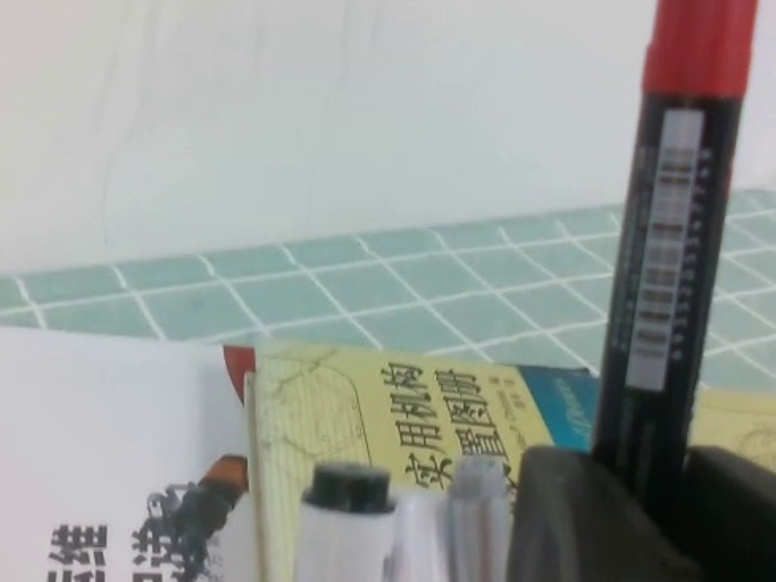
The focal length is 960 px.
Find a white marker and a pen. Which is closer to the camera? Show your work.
White marker: at (348, 511), depth ≈ 14.9 cm
Pen: at (700, 49), depth ≈ 9.8 cm
Depths: 9.8 < 14.9
Closer: pen
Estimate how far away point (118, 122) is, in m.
0.413
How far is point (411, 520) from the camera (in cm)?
15.4
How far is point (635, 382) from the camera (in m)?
0.108
